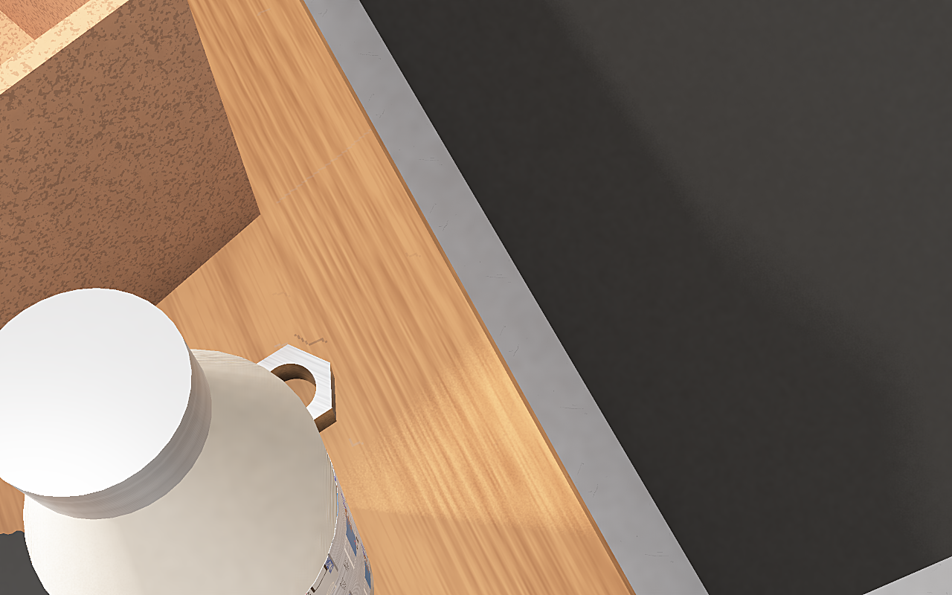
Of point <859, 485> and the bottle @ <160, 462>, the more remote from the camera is point <859, 485>.
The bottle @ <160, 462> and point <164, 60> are 156 millimeters apart.
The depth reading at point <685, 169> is 616 millimeters.
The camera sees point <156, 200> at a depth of 300 millimeters.
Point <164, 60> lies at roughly 263 millimeters from the camera.
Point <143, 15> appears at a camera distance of 247 millimeters.
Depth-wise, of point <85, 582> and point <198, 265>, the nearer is point <85, 582>.
